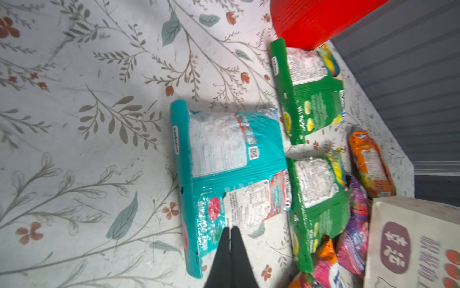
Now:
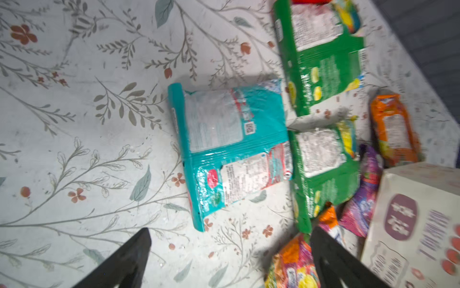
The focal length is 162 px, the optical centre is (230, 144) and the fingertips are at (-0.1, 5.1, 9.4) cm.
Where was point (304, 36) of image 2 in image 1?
[297, 73]
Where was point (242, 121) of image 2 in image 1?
[246, 145]
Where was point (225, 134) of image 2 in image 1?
[230, 158]
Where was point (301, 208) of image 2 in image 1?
[301, 243]
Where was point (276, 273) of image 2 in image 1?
out of view
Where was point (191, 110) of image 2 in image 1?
[195, 129]
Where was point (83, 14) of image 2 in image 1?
[83, 20]
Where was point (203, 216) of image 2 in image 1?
[200, 256]
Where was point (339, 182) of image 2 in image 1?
[333, 213]
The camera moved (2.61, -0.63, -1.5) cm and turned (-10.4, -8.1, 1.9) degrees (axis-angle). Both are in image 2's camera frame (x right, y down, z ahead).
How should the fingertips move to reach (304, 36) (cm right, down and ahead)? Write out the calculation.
In image 1: (297, 73)
Lens distortion: small
Corrected for the turn = (297, 73) rotated by (10.4, 8.1, -1.9) degrees = (332, 24)
Disparity in x = 332 - 304 = 28 px
Pixels from centre = 332 - 230 = 102 px
Depth = (focal length * move right - pixels from centre * move ahead) / disparity = (162 * 2.61 - 102 * (-1.5)) / 28 = (422.82 - (-153)) / 28 = 575.82 / 28 = 20.6 cm
Right of the camera ~ 9.5 cm
Down from the camera ~ -12.9 cm
Offset = (right, down, depth) - fingertips = (9.5, -12.9, 20.6) - (-0.1, 5.1, 9.4) = (9.6, -18.0, 11.2) cm
Between the fingers? no
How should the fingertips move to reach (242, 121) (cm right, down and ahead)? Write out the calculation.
In image 1: (246, 145)
Lens distortion: small
Corrected for the turn = (246, 145) rotated by (10.4, 8.1, -1.9) degrees = (270, 114)
Disparity in x = 270 - 242 = 28 px
Pixels from centre = 270 - 230 = 40 px
Depth = (focal length * move right - pixels from centre * move ahead) / disparity = (162 * 2.61 - 40 * (-1.5)) / 28 = (422.82 - (-60)) / 28 = 482.82 / 28 = 17.2 cm
Right of the camera ~ 1.3 cm
Down from the camera ~ -2.2 cm
Offset = (right, down, depth) - fingertips = (1.3, -2.2, 17.2) - (-0.1, 5.1, 9.4) = (1.4, -7.3, 7.8) cm
Between the fingers? no
